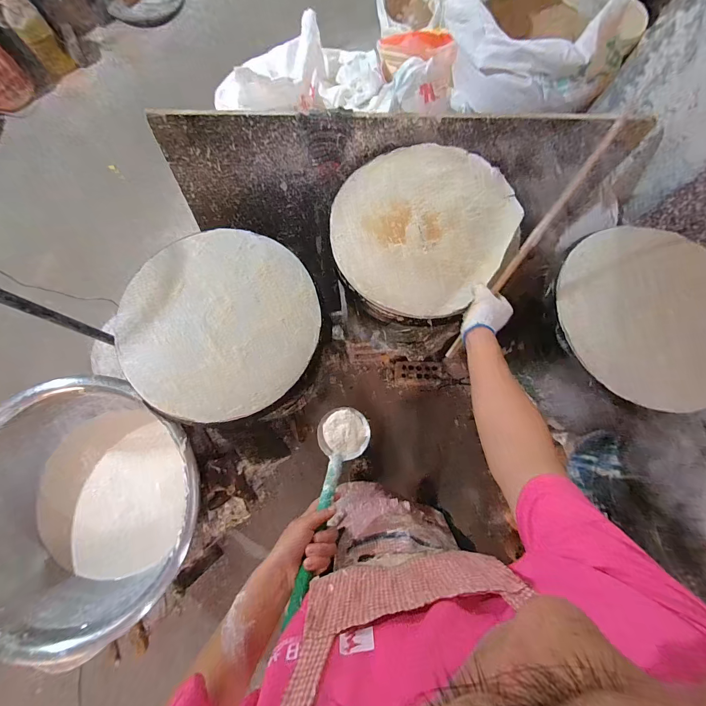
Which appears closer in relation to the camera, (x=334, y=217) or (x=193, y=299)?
(x=193, y=299)

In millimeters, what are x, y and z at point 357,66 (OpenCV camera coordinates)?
(15, -920, 1036)

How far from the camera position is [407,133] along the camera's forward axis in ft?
2.241

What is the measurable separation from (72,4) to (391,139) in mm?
1842

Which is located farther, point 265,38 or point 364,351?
point 265,38

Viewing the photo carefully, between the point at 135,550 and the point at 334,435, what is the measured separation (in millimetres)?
506

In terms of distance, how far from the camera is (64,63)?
148.3cm

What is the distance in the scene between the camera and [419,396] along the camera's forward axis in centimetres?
126.8

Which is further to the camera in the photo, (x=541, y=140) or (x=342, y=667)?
(x=541, y=140)

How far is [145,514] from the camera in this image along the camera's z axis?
68.5 centimetres

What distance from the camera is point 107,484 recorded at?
673 mm

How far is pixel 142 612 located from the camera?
1.830 ft

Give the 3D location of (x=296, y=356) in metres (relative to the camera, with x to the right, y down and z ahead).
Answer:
(-0.102, 0.006, 0.579)

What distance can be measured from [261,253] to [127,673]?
1.365 meters

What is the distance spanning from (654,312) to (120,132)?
211.6cm

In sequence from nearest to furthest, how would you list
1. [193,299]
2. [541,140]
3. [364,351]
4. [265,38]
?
[193,299] → [541,140] → [364,351] → [265,38]

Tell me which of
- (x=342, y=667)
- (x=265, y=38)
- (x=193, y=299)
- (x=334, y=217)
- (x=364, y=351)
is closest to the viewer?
(x=342, y=667)

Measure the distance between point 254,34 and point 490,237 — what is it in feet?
6.566

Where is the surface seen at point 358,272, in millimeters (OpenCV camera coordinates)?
(10, -155, 624)

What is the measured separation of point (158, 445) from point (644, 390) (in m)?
0.973

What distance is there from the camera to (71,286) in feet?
4.455

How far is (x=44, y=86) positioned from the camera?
1.480 metres

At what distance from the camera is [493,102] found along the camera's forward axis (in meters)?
0.883
